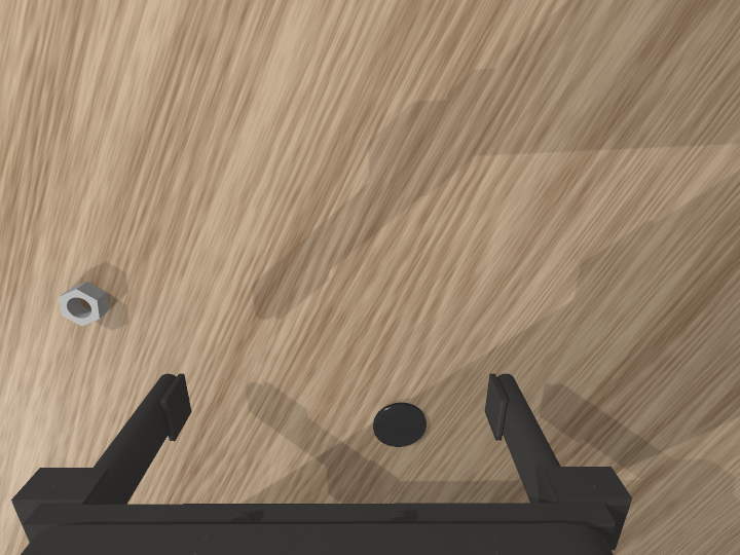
How far away does the coin at (399, 424) sit from the point where this was shot (centimetres)?
=> Approximately 18.4 centimeters
Could you work out the distance between the surface at (592, 551) and the coin at (399, 424) (centimetres)?
=> Approximately 10.5 centimeters
Checking: how far is the surface at (19, 477) from my camera right now (centimetres)?
=> Approximately 18.9 centimeters
How much more distant from the viewpoint is the nut at (79, 310) than the surface at (253, 6) (centimetres)?
=> Approximately 3.2 centimeters
At what distance from the camera does the surface at (409, 185) appear (centimetres)?
=> Approximately 14.6 centimeters
What's the distance to the surface at (461, 14) from the camera position (centimetres)?
=> Approximately 12.7 centimeters
